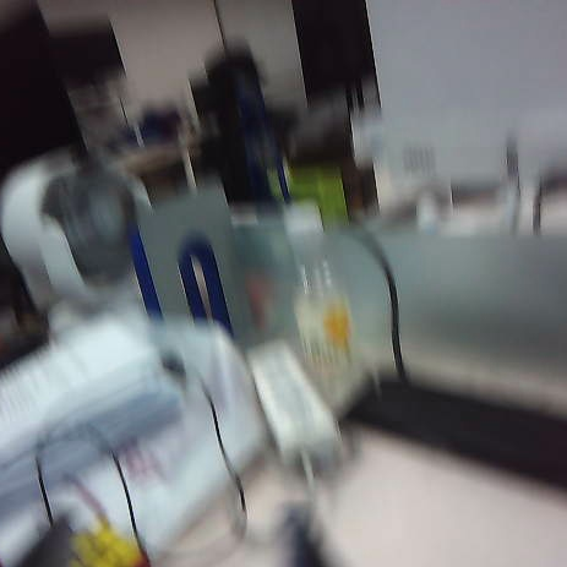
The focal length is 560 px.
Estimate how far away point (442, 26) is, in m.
0.690
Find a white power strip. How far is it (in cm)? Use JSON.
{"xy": [303, 425], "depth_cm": 53.0}
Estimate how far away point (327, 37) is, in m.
3.904
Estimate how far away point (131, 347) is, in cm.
69.4
